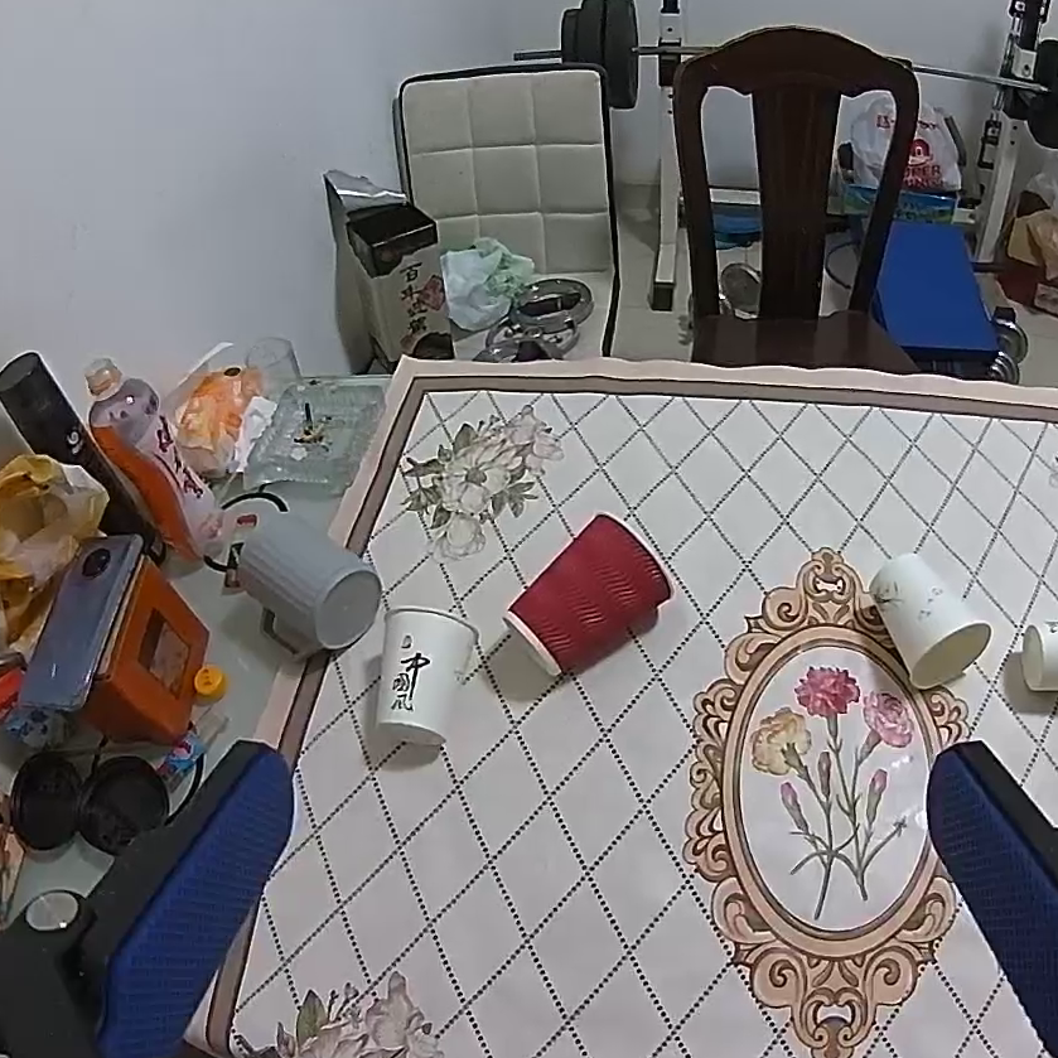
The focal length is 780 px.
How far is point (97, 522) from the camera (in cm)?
58.6
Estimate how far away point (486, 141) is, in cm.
138.1
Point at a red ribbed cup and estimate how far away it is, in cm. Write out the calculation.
Pixel: (590, 593)
Endpoints: (544, 650), (646, 547)
Size in the image = √((646 - 544)² + (650 - 547)²) = 145 px
True size ≈ 10.9 cm
Depth = focal length · true size / size in the image = 780 · 10.9 / 145 = 58.6 cm
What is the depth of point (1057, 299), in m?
2.08
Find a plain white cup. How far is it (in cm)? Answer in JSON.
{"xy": [931, 618], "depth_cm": 55.3}
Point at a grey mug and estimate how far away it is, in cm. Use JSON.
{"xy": [313, 578], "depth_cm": 59.5}
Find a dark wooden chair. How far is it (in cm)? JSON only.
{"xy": [790, 196], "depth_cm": 127.5}
